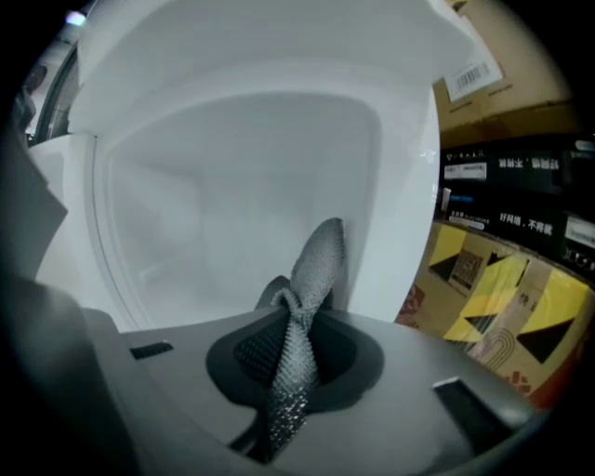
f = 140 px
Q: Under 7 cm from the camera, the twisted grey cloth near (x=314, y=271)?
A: no
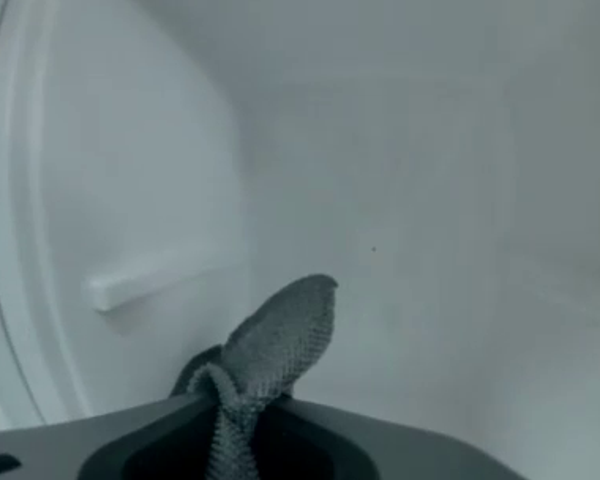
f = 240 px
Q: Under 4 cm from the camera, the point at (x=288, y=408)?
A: no
